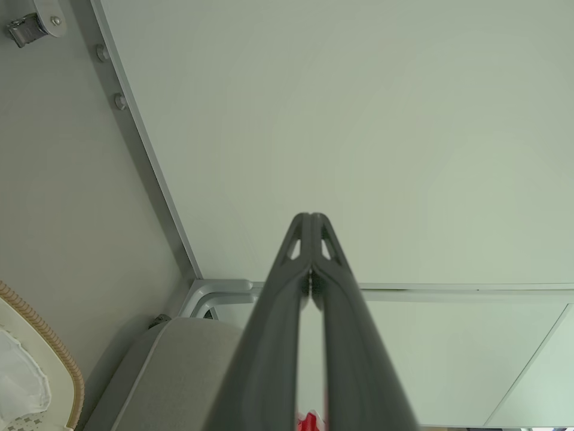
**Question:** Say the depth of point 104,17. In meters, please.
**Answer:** From where the picture was taken, point 104,17 is about 0.520 m away.

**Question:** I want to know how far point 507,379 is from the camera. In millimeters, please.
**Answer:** The camera sees point 507,379 at a depth of 971 mm.

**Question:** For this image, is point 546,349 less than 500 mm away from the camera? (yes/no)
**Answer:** No.

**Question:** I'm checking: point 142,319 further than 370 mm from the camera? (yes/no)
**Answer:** Yes.

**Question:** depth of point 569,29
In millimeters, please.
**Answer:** In camera coordinates, point 569,29 has a depth of 392 mm.

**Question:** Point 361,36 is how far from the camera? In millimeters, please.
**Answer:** From where the picture was taken, point 361,36 is about 468 mm away.

